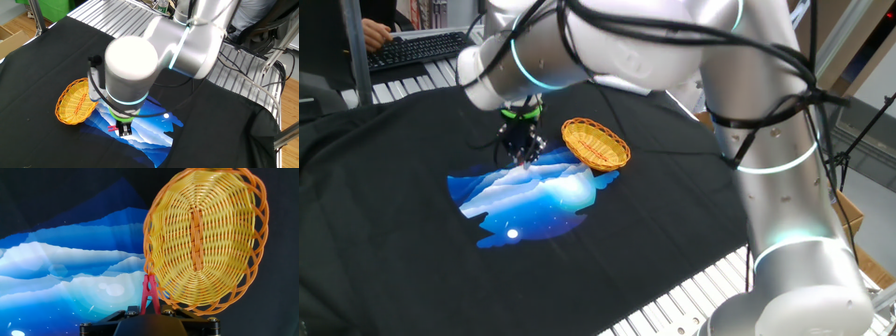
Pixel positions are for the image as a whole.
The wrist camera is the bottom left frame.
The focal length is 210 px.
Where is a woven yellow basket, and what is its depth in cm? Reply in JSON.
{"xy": [205, 238], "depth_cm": 28.5}
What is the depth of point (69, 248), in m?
0.29
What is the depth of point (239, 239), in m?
0.28
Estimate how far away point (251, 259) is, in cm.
28.9
